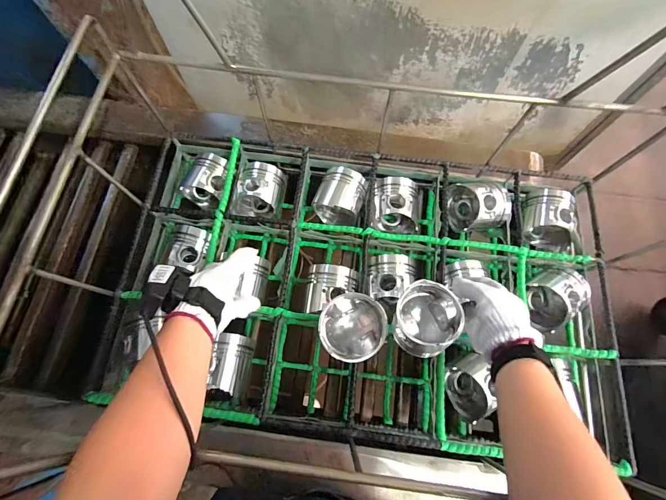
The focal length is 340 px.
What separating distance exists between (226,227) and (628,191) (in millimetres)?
1821

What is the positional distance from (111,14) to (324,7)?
1.755ft

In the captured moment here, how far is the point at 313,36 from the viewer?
1.040 meters

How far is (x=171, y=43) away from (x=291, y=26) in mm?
394

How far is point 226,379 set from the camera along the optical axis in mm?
528

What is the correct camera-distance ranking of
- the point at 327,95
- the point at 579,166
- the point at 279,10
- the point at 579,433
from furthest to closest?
1. the point at 579,166
2. the point at 327,95
3. the point at 279,10
4. the point at 579,433

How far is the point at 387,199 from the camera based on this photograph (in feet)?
2.012

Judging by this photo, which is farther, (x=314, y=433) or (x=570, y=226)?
(x=570, y=226)

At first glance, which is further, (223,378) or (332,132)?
(332,132)

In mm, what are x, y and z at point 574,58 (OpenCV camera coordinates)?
(708, -561, 991)

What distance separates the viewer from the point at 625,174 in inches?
60.93

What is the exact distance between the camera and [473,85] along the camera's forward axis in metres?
1.127

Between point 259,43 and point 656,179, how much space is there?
1.675 m

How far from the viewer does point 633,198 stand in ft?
5.047

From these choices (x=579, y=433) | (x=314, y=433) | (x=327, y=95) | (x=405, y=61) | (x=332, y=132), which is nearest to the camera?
(x=579, y=433)

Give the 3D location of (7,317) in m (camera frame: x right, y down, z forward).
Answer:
(-0.364, 0.075, 0.377)

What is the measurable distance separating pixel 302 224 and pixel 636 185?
5.615 feet

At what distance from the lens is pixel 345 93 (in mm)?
1244

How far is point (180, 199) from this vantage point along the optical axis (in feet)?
2.332

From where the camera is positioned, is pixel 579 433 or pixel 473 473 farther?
pixel 473 473

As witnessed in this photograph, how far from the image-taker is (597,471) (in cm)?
27.8

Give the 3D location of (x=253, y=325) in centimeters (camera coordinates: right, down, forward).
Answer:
(-14.5, 13.9, 61.9)

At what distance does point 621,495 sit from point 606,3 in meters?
1.127
